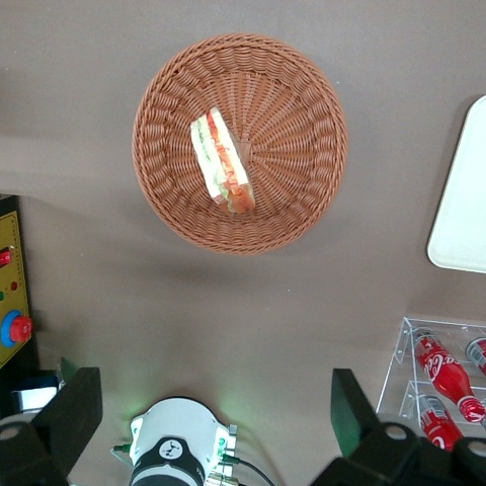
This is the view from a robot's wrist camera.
Prompt: How far in the gripper's pointing direction does the sandwich at (223,161) lie beyond the fingertips?
a: 358 millimetres b: 781 millimetres
Response: a

